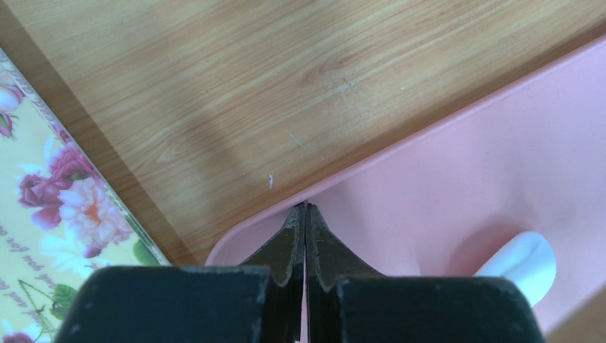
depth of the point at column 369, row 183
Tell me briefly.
Roughly 15.5 cm from the viewpoint.
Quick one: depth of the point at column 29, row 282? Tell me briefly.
The camera is 13.8 cm from the point at column 29, row 282.
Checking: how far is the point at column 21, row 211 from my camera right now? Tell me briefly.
Close to 12.9 cm.
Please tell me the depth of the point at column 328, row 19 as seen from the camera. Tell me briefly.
Approximately 13.3 cm.
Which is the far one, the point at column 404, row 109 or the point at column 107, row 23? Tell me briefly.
The point at column 404, row 109, it's more distant.
